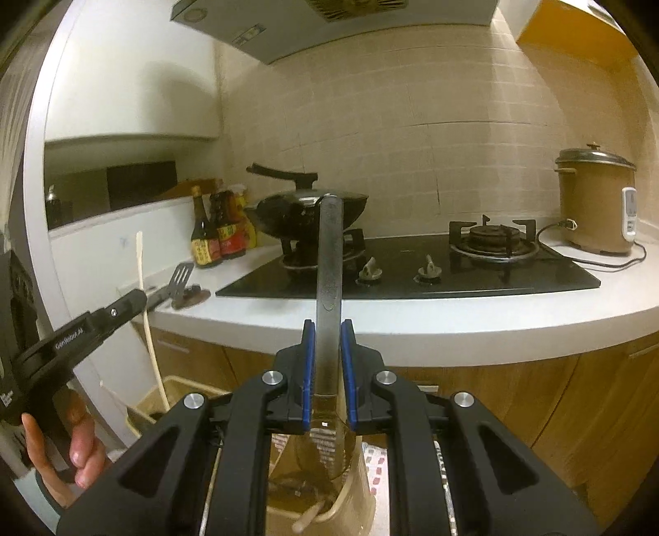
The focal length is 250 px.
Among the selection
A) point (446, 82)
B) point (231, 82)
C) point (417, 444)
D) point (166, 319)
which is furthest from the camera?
point (231, 82)

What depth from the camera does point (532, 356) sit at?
219 millimetres

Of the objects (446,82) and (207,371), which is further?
(446,82)

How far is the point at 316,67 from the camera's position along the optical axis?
0.709m

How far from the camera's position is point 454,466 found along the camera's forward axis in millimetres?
50

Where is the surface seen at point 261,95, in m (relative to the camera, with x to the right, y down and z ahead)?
(-0.263, -0.687, 0.812)

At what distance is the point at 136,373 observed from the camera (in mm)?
551

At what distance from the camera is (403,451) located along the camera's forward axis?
0.049 meters

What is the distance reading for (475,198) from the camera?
27.21 inches

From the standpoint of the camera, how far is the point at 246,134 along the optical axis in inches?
34.97

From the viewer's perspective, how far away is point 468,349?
24.7cm

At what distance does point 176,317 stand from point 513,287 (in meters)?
0.589

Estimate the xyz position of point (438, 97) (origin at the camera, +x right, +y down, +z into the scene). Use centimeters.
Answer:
(35.4, -54.7, 62.1)

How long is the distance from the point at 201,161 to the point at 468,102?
1.094 meters

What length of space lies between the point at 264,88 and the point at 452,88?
0.696 metres

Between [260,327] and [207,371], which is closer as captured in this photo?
[260,327]

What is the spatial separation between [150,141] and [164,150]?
0.591ft
